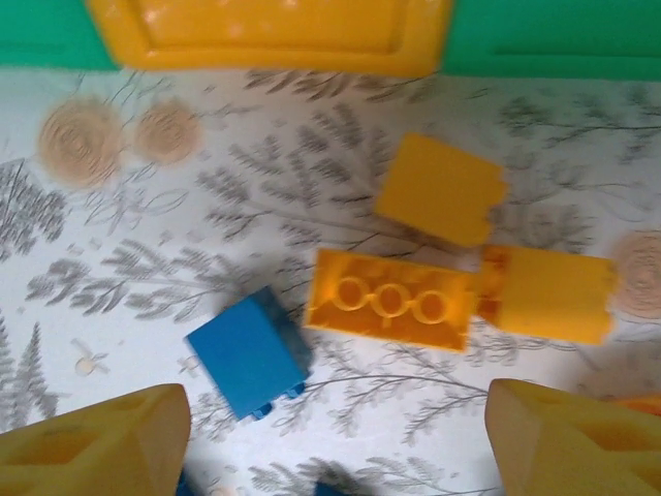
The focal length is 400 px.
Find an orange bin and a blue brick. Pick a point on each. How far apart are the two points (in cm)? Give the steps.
Orange bin: pixel (270, 35), depth ≈ 14.2 cm
Blue brick: pixel (248, 351), depth ≈ 15.2 cm
Gap across the image ≈ 11.5 cm
Depth gap = 15.2 - 14.2 = 1.0 cm
Straight-line distance = sqrt(gap across the image^2 + depth gap^2) = sqrt(11.5^2 + 1.0^2) = 11.5 cm
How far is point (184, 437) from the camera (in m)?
0.091
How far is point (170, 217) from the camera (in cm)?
18.4
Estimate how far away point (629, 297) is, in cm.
17.3
